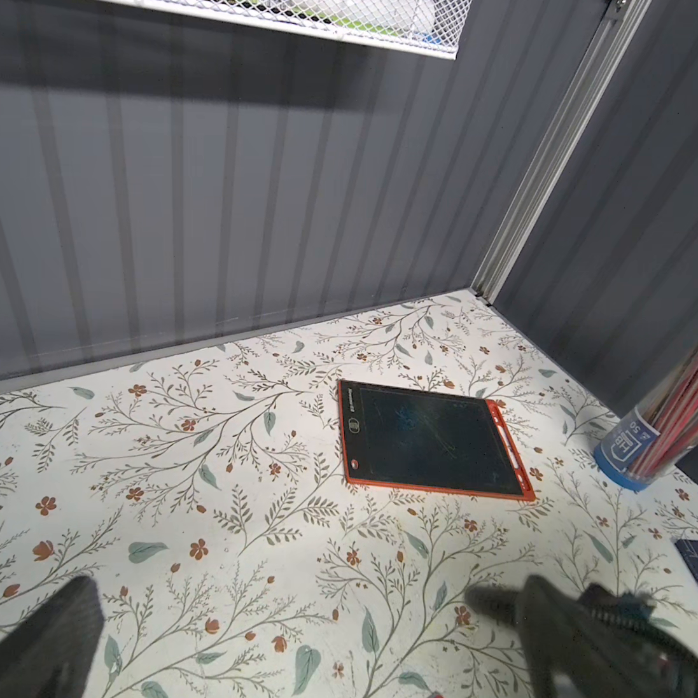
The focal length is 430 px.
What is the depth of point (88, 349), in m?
0.527
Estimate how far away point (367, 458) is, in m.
0.483
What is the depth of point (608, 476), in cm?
53.4
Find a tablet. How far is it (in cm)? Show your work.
Location: (422, 440)
Edges: (341, 431), (516, 448)
Span in the image = √((516 − 341)² + (448 − 431)²) = 176 px
Actual span ≈ 22.4 cm
Depth = focal length × actual span / span in the image = 430 × 22.4 / 176 = 54.7 cm
